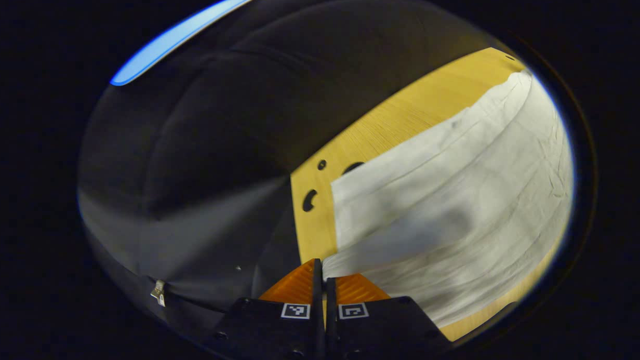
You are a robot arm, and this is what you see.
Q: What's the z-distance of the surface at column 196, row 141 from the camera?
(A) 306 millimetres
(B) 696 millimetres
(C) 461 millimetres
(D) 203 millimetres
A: D
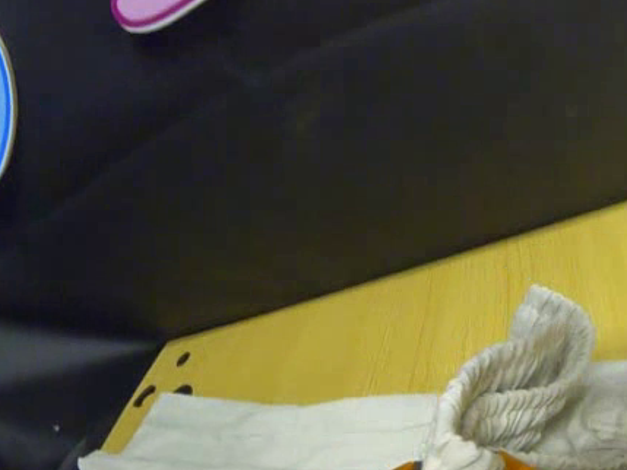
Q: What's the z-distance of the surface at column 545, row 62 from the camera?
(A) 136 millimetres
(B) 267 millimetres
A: B
